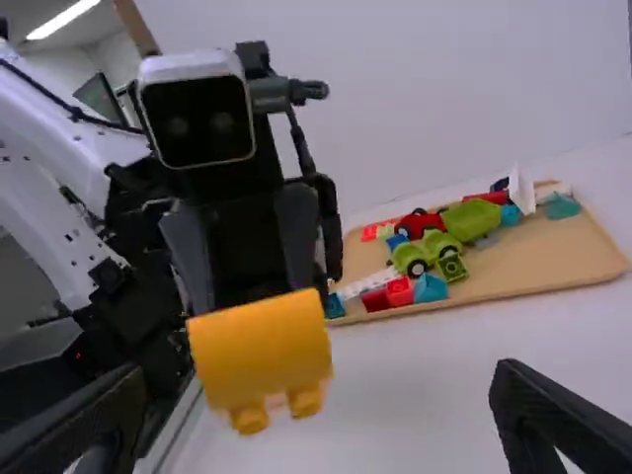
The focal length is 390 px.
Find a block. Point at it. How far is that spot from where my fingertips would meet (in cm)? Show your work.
Where the fingertips would meet: at (320, 383), depth ≈ 9.5 cm
Block: at (262, 348), depth ≈ 9.4 cm
Forward = object depth − fingertip depth = 9.4 − 9.5 = -0.1 cm
Right of the fingertips ≈ -1.4 cm
Down from the fingertips ≈ -0.9 cm
Straight-line distance = √(forward² + right² + down²) = √((-0.1)² + (-1.4)² + (-0.9)²) = 1.7 cm
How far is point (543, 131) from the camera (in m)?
0.71
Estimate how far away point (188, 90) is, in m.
0.15
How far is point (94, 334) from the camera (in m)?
0.41
